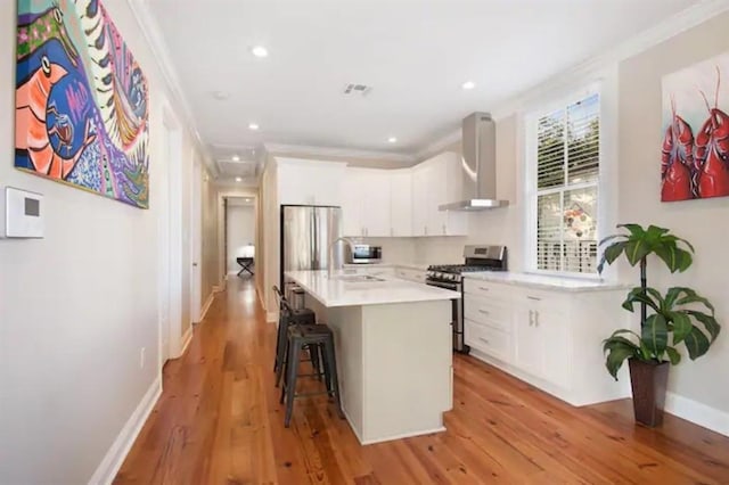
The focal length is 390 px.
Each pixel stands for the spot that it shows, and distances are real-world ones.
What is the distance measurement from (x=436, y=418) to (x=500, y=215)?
2737 mm

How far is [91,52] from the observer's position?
1.74 metres

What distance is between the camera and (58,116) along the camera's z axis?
4.68 feet

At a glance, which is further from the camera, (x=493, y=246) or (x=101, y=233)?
(x=493, y=246)

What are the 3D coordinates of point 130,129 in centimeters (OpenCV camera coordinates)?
(-141, -68, 233)

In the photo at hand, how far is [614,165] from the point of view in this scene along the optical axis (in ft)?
10.5

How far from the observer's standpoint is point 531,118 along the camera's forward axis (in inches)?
162

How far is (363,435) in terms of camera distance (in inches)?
93.4

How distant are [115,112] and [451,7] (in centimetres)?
212

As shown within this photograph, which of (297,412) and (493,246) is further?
(493,246)

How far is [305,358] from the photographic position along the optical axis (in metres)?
4.13

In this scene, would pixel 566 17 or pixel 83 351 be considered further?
pixel 566 17

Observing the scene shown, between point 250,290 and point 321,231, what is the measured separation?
4699 mm

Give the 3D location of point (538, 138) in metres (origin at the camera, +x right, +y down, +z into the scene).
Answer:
(1.85, -1.11, 4.12)

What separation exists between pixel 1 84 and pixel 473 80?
349 cm

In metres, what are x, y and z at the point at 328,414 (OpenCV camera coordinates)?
(-0.26, 1.23, 2.76)

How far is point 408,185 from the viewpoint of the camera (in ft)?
20.4

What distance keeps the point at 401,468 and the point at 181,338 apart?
3.19 m

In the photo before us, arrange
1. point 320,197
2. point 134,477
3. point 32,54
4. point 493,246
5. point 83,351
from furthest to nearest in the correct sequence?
point 320,197
point 493,246
point 134,477
point 83,351
point 32,54

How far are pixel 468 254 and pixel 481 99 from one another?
186cm

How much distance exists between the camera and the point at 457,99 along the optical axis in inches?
165

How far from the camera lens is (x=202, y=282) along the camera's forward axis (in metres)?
6.40

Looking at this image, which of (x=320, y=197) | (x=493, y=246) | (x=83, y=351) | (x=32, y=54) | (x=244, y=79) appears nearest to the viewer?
(x=32, y=54)
